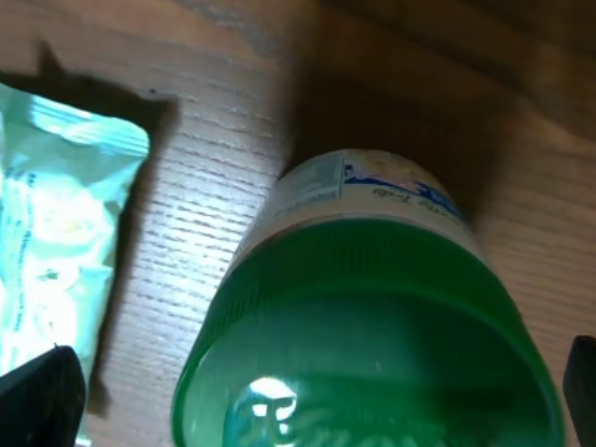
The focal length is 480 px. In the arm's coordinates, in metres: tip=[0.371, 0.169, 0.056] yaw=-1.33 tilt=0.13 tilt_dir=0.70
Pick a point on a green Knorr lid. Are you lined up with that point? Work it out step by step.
Green Knorr lid: pixel (367, 372)
Spot straight below the gripper: (314, 384)
Error right in the picture ≈ 0.010 m
Error up in the picture ≈ 0.015 m
Picture right, in the arm's axes = (cos(yaw), sin(yaw)) = (cos(-1.33), sin(-1.33)) = (0.238, -0.971)
Picture up, in the arm's axes = (-sin(yaw), cos(yaw)) = (0.971, 0.238)
Move = error right · picture right + error up · picture up = 0.010 · (0.238, -0.971) + 0.015 · (0.971, 0.238) = (0.017, -0.006) m
New position = tip + move = (0.371, 0.169) + (0.017, -0.006) = (0.388, 0.163) m
Distance to move = √(0.017² + (-0.006)²) = 0.018 m
Lined up (within 0.02 m)? 0.018 < 0.02, so yes
